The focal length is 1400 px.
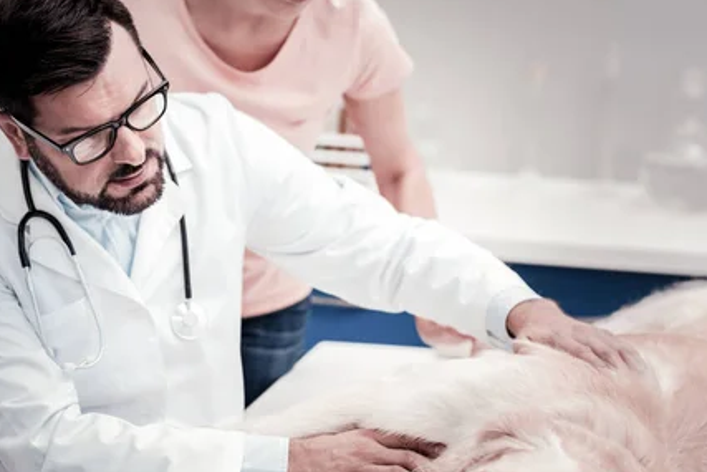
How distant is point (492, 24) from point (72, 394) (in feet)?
6.58

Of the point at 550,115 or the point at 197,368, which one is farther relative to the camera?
the point at 550,115

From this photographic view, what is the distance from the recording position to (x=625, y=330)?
7.54 ft

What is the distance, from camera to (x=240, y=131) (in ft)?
6.82

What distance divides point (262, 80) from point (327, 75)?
0.12m

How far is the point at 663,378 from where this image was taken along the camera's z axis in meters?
1.78

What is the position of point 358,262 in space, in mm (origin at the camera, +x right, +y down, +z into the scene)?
(7, 39, 2033)

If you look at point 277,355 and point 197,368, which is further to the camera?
point 277,355

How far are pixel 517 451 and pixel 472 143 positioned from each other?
6.72ft

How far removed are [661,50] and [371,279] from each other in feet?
5.36

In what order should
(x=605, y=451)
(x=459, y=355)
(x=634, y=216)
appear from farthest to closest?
(x=634, y=216), (x=459, y=355), (x=605, y=451)

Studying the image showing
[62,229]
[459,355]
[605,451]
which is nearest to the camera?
[605,451]

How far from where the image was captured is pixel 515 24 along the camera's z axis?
3.44 m

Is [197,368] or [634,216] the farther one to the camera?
[634,216]

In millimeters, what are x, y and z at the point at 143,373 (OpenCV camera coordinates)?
(-278, 181, 1839)

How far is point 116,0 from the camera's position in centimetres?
178

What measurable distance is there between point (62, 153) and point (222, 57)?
72cm

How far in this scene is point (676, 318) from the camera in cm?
222

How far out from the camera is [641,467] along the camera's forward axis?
153 centimetres

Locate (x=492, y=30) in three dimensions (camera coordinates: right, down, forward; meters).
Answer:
(0.34, -0.50, 3.45)

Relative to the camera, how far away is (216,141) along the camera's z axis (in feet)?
6.72

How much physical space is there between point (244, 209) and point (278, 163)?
3.5 inches

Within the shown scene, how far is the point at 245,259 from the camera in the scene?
2.46m
